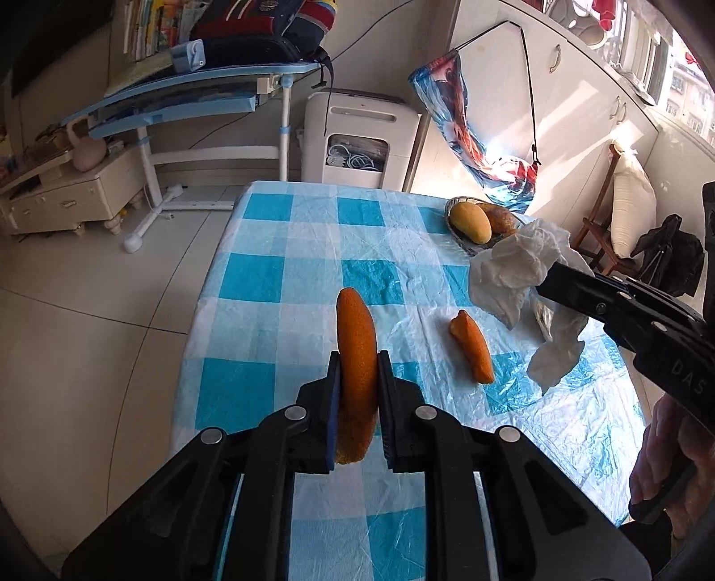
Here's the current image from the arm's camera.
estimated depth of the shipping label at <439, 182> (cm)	not in this picture
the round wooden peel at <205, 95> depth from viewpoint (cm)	not in view
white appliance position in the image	<358, 134>
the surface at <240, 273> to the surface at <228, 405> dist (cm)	12
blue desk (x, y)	<188, 90>
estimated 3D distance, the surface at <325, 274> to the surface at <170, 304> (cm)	66
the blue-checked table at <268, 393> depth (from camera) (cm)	17
